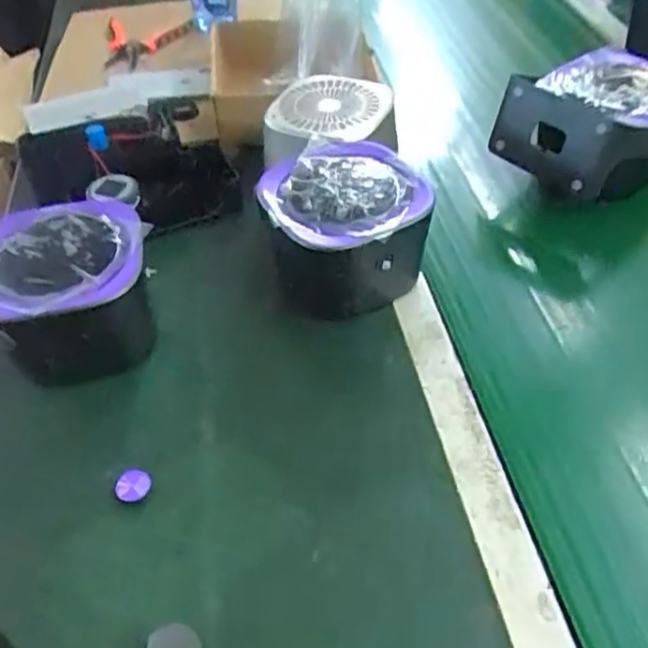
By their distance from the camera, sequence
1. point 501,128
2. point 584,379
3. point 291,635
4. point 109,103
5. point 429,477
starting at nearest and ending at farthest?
point 291,635, point 429,477, point 501,128, point 109,103, point 584,379

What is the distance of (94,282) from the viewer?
0.540m

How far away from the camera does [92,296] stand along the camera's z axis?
1.724 ft

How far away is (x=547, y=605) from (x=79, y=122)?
68.0cm

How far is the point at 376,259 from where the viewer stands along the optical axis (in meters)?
0.586

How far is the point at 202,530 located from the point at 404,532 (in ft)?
0.477

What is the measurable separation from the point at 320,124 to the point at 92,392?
0.341 meters

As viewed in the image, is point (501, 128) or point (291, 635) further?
point (501, 128)

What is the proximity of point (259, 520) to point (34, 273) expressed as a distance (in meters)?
0.266

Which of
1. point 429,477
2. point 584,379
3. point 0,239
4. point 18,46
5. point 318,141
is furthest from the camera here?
point 18,46

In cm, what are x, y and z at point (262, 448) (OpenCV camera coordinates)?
(-4.9, 9.9, 55.1)

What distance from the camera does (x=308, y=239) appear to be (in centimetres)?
57.6

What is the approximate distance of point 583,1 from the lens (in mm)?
1020

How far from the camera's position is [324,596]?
462 mm

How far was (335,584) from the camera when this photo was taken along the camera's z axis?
18.46 inches

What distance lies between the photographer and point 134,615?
45.4 centimetres

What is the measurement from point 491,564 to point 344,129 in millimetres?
419

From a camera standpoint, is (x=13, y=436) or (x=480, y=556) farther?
(x=13, y=436)

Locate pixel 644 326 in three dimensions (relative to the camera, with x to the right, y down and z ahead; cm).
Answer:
(39.1, 0.3, 84.2)

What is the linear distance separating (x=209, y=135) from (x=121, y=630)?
22.48 inches

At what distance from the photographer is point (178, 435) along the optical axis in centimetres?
54.6

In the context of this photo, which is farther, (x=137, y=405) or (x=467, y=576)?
(x=137, y=405)

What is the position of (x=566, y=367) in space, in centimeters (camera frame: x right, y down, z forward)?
(31.0, 5.6, 88.5)
